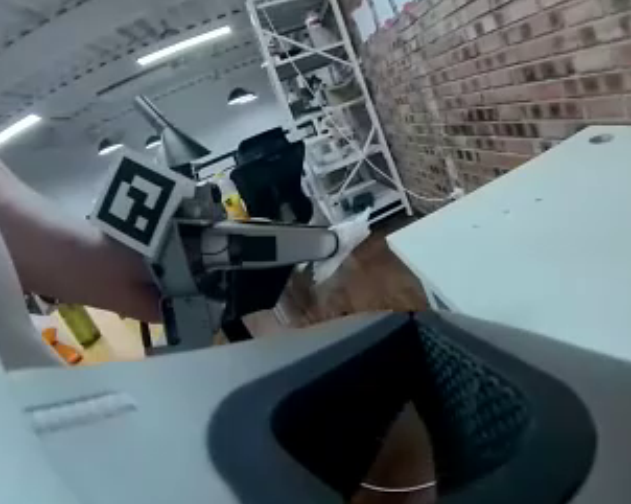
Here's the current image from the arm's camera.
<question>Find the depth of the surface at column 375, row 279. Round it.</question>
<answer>Approx. 198 cm.</answer>
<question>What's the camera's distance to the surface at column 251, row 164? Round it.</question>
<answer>Approx. 187 cm.</answer>
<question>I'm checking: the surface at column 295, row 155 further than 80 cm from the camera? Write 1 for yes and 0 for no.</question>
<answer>1</answer>
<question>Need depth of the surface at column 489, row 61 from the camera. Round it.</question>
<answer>Approx. 78 cm.</answer>
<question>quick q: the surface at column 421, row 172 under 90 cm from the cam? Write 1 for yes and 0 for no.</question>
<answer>0</answer>
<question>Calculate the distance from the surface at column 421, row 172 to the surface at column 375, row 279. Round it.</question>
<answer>Approx. 74 cm.</answer>
